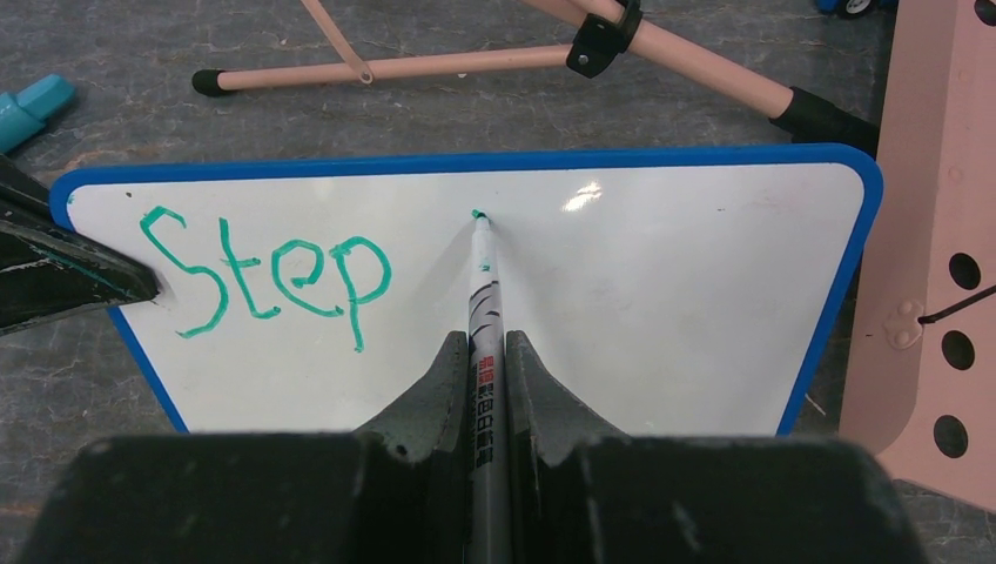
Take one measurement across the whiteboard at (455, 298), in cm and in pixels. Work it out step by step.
Physical span ≈ 29.1 cm
Opposite edges: (123, 307), (846, 288)
Apparent span = √((846 - 123)² + (307 - 288)²) = 723 px
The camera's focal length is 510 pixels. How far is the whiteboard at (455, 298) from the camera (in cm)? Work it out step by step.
Distance = focal length × physical span / apparent span = 510 × 29.1 / 723 = 20.5 cm
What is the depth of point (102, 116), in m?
0.42
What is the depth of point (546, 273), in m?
0.20
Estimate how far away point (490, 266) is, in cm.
16.1
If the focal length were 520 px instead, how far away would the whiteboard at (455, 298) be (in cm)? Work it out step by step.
Distance = focal length × physical span / apparent span = 520 × 29.1 / 723 = 20.9 cm
